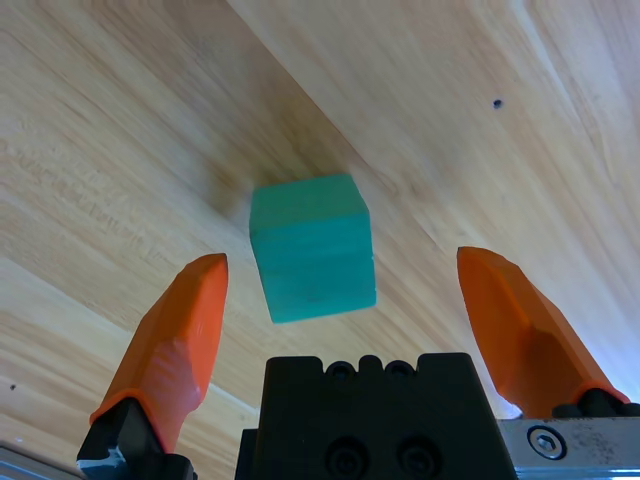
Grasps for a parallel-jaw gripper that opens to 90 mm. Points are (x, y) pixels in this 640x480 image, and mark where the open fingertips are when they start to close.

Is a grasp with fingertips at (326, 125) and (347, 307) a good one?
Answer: Yes

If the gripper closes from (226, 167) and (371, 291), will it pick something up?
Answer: Yes

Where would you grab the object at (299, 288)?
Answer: [[234, 246], [385, 220]]

